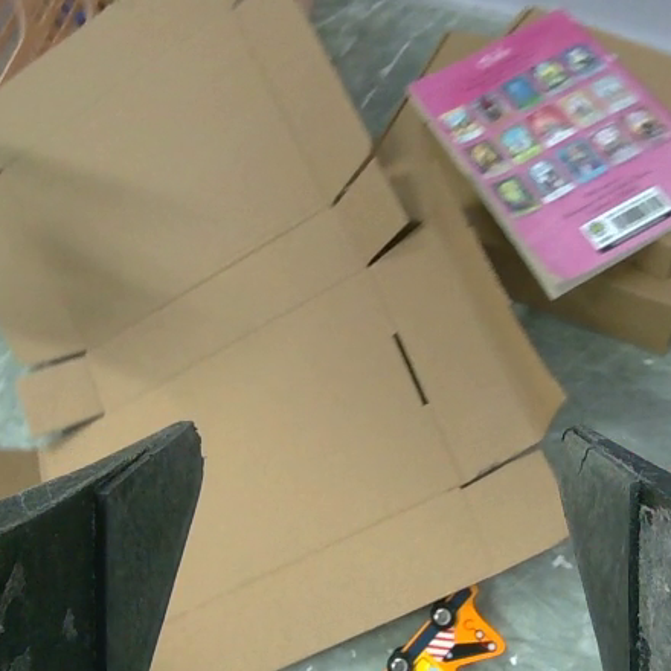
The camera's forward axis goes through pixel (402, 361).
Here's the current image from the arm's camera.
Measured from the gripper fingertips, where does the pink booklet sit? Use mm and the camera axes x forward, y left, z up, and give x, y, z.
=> 229, -119, 139
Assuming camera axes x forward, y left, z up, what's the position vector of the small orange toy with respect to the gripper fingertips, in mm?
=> 217, -37, -154
